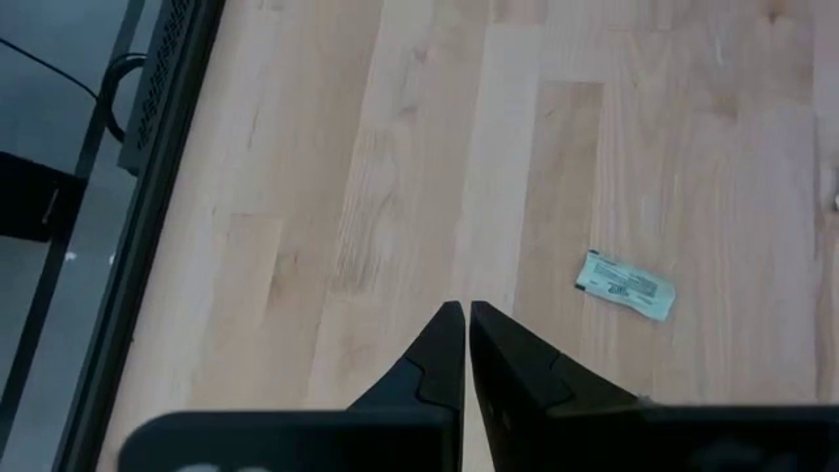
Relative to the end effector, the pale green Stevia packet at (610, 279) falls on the right.
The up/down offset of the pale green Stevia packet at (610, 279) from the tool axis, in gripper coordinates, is 6.8 centimetres down.
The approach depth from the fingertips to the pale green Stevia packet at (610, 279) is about 16.6 centimetres.
